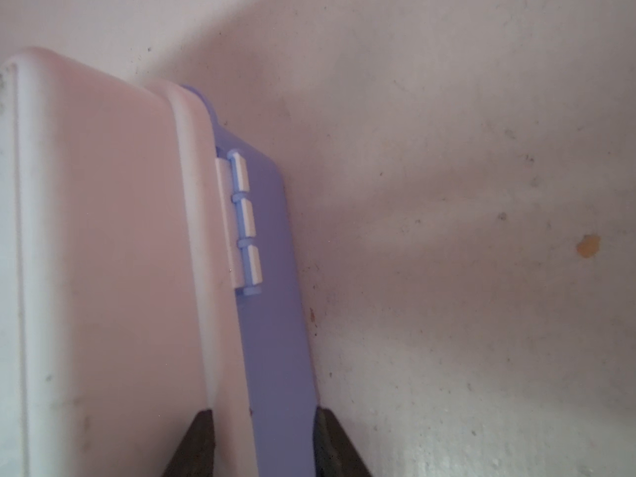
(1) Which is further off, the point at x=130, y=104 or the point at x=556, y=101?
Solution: point at x=556, y=101
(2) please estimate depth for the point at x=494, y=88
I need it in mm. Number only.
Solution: 152
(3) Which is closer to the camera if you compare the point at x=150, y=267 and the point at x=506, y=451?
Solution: point at x=150, y=267
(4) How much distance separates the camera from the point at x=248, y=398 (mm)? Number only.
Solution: 109
